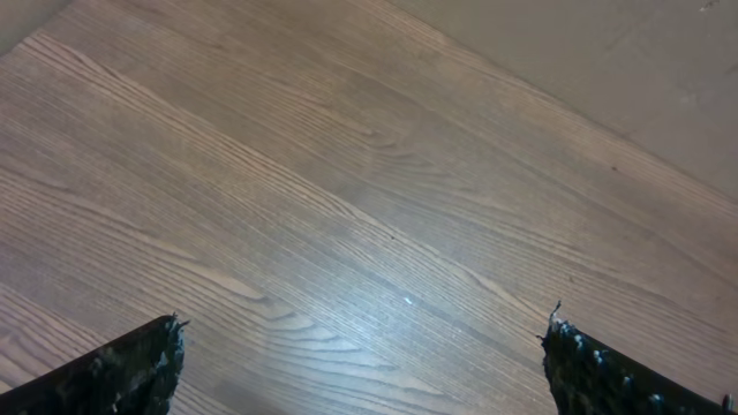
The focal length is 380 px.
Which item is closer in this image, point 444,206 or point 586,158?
point 444,206

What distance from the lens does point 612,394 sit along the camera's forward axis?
0.072 m

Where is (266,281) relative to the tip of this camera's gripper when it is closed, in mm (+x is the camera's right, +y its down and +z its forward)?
(-127, 57, 368)

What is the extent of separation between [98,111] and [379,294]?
0.441m

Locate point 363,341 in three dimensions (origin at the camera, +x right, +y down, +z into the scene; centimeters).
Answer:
(-0.8, 16.6, 46.5)

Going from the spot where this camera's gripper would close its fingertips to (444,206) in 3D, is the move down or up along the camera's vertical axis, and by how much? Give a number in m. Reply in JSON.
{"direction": "up", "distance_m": 0.036}

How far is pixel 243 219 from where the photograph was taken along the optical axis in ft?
1.583

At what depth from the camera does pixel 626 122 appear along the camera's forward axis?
2.144 feet

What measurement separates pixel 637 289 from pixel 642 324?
2.03 inches

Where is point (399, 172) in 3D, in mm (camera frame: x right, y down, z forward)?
(43, -53, 553)

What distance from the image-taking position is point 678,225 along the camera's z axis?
637 millimetres

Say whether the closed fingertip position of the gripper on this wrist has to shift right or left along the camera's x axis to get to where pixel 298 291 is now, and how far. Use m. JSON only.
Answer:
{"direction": "left", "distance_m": 0.089}

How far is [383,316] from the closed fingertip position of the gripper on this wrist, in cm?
39.9

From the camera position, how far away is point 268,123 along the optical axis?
0.534m

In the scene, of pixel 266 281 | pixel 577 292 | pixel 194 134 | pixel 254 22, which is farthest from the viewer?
pixel 254 22

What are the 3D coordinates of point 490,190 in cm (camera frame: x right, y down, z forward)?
(18.5, -2.7, 57.7)

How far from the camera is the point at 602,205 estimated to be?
2.015ft

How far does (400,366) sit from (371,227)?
0.592ft

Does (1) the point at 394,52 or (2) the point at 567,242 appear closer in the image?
(2) the point at 567,242

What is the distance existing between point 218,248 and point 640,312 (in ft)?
2.021

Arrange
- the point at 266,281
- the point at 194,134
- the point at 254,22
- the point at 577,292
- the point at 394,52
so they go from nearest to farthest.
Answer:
the point at 266,281
the point at 194,134
the point at 577,292
the point at 254,22
the point at 394,52

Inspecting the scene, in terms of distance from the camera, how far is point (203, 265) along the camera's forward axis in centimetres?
45.4

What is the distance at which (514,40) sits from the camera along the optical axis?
624 mm

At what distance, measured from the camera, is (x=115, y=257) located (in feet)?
1.432

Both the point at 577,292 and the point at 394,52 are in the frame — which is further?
the point at 394,52

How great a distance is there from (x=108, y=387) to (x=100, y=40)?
622 millimetres

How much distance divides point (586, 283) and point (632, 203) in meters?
0.184
